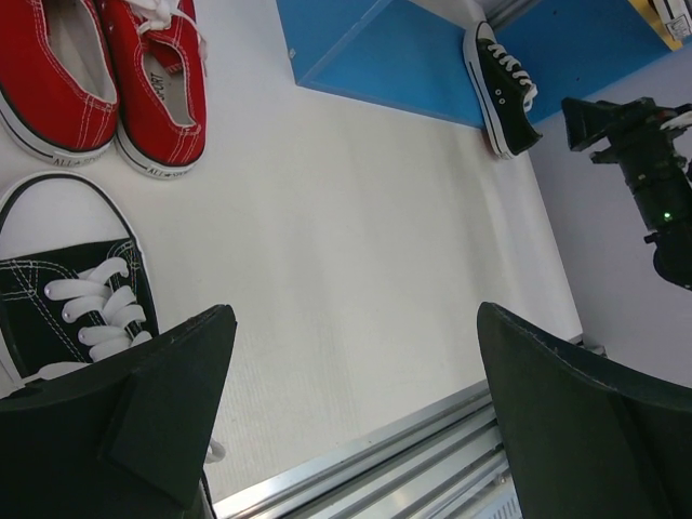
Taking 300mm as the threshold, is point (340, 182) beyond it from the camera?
yes

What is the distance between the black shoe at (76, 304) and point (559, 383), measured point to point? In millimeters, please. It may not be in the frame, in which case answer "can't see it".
245mm

